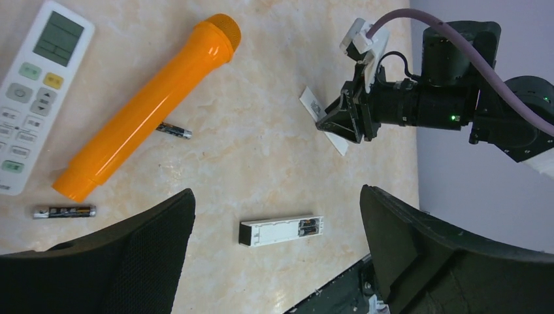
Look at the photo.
(1) Output the position of the orange tube minus the position of the fingertips, along camera axes x forward, y left, z up, in m.
Solution: (0.138, 0.074, 0.129)
(2) If the gripper had to move its fingertip point to the remote, what x, y, z displacement in m along the camera axes (x forward, y left, z up) would that be?
Solution: (0.064, 0.180, 0.089)
